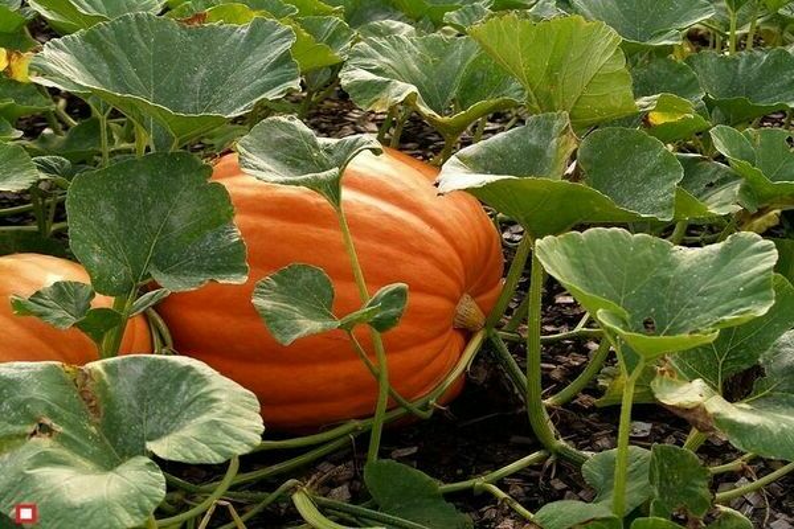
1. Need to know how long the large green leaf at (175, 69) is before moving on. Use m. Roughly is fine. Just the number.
0.3
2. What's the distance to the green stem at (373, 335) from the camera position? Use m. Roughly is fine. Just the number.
2.5
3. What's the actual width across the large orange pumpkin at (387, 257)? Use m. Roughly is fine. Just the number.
0.4
